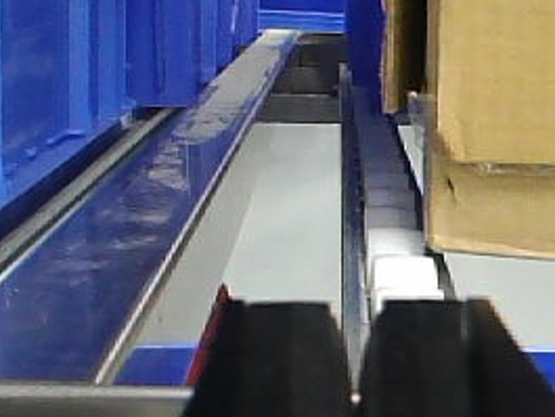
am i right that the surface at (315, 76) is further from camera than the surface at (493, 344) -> Yes
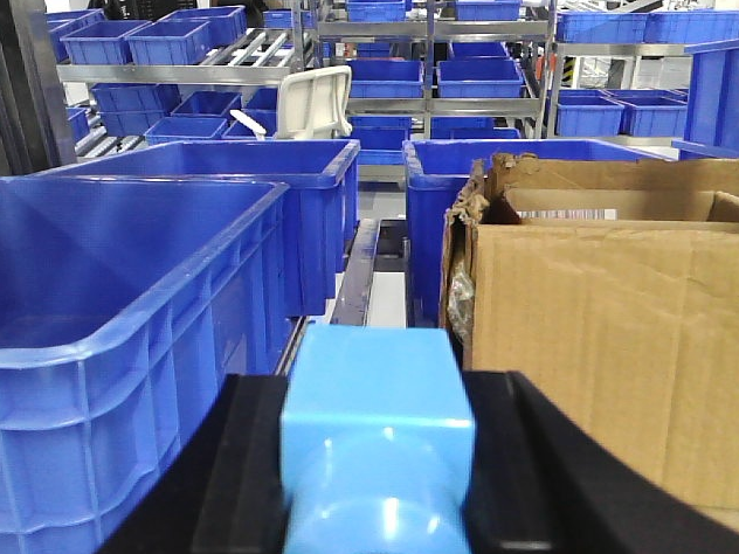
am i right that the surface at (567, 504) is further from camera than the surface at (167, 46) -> No
